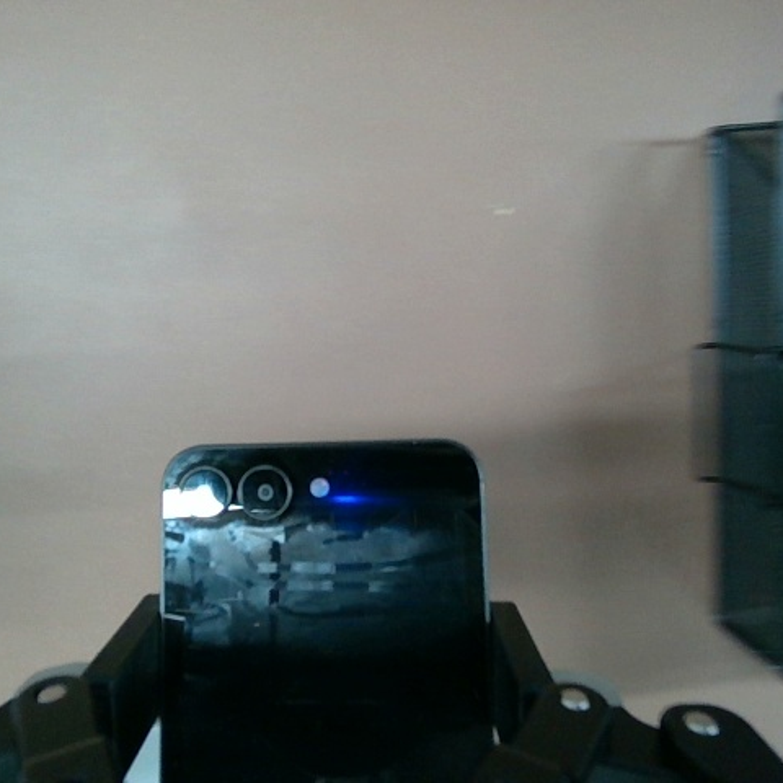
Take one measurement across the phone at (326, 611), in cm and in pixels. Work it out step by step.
True span ~ 7.3 cm
Endpoints: (163, 611), (486, 611)
Apparent span = 486 - 163 = 323 px
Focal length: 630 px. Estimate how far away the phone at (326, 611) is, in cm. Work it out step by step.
Depth = focal length * true span / apparent span = 630 * 7.3 / 323 = 14.2 cm
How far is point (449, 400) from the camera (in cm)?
39.4
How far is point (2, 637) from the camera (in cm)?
38.0
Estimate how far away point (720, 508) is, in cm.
41.5
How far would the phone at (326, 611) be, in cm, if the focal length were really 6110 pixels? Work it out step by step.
Depth = focal length * true span / apparent span = 6110 * 7.3 / 323 = 138.1 cm
